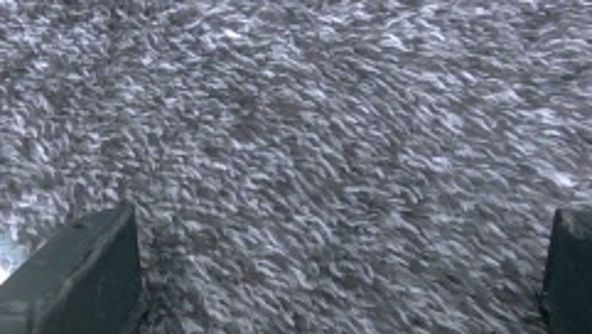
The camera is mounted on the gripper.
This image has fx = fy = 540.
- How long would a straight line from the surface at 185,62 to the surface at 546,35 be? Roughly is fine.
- about 10 centimetres
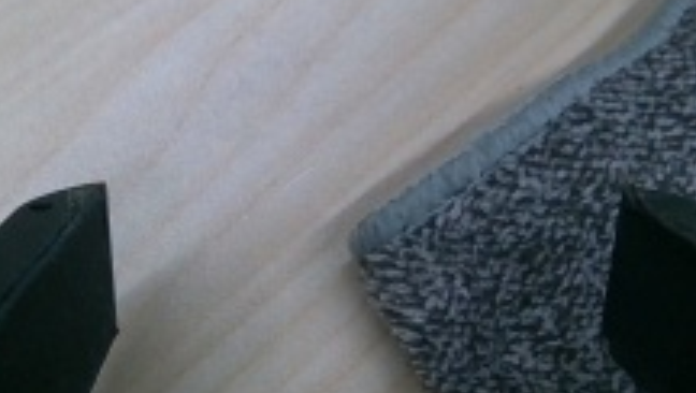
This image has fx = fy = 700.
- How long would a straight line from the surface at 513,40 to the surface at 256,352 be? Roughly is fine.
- about 8 centimetres
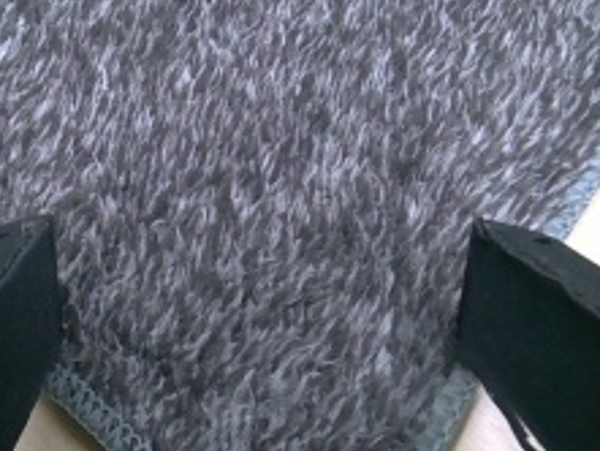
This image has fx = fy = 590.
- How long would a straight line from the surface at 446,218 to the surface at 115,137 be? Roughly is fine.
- about 6 centimetres
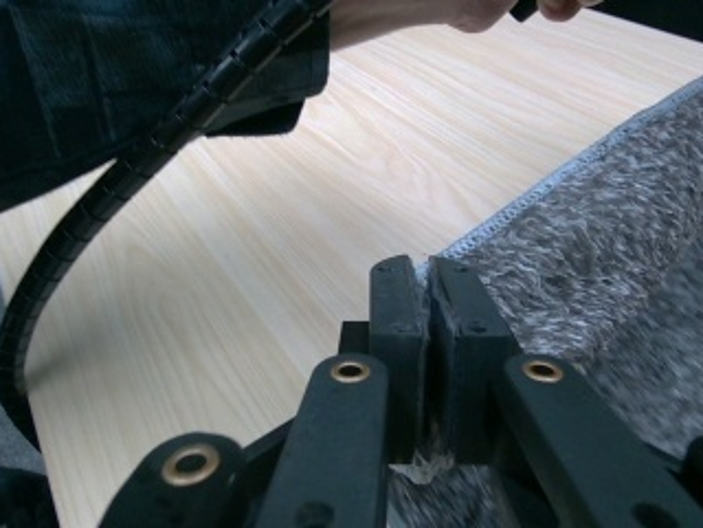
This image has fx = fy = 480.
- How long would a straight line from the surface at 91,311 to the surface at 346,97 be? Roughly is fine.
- about 26 centimetres
